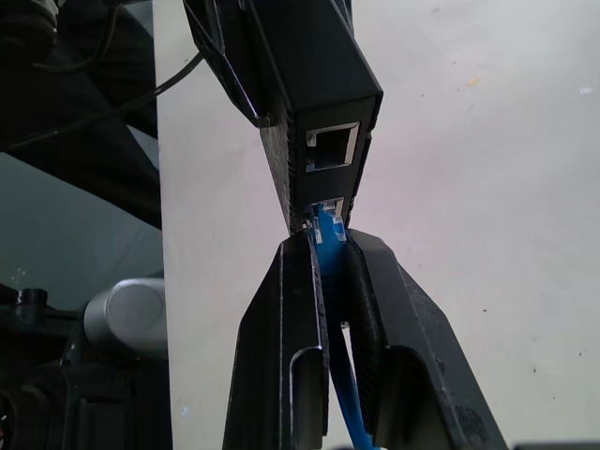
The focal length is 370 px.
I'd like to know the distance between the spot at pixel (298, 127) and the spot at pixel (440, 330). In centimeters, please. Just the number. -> 4.7
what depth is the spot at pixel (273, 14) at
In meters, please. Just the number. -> 0.079
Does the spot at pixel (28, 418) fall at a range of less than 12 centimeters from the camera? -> No
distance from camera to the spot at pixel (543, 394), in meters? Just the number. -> 0.159
